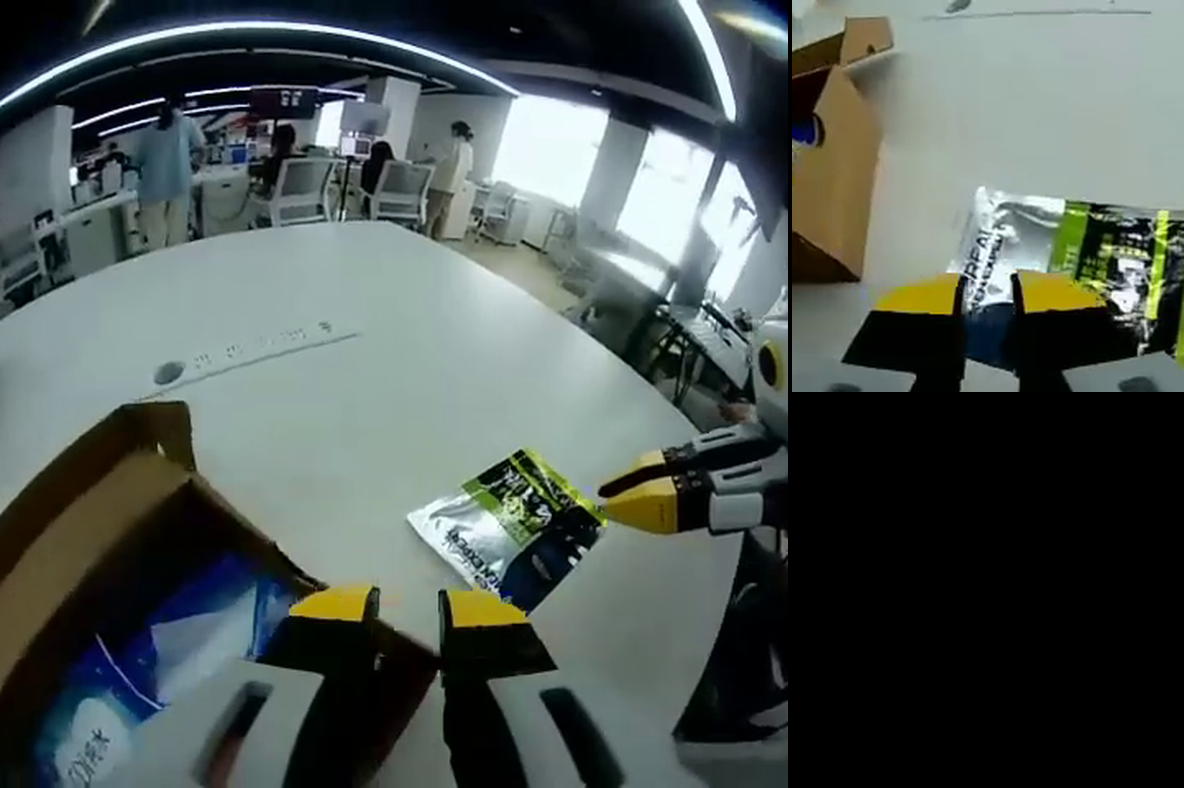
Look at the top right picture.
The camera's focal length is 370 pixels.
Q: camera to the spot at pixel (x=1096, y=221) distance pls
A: Close to 0.234 m.
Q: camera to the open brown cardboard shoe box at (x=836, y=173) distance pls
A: Close to 0.250 m.
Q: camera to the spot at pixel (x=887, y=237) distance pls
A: Close to 0.275 m.
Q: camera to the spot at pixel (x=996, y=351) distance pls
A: Close to 0.205 m.
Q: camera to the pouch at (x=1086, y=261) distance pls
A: Close to 0.220 m.
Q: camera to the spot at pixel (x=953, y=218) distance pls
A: Close to 0.269 m.
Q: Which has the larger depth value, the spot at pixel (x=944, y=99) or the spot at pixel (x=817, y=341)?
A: The spot at pixel (x=944, y=99) is farther.
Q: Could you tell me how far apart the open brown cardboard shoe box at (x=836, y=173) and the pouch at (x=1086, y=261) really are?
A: 0.182 m or so.
